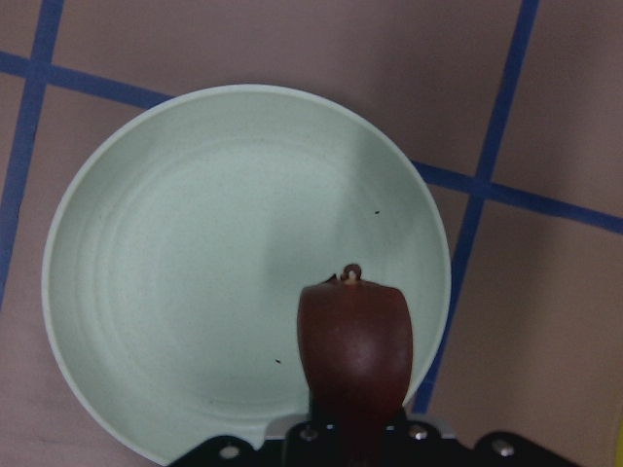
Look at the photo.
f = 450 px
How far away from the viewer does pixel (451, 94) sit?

0.249 metres

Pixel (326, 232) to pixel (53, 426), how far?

0.179 metres

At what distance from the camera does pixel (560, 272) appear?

0.270 metres

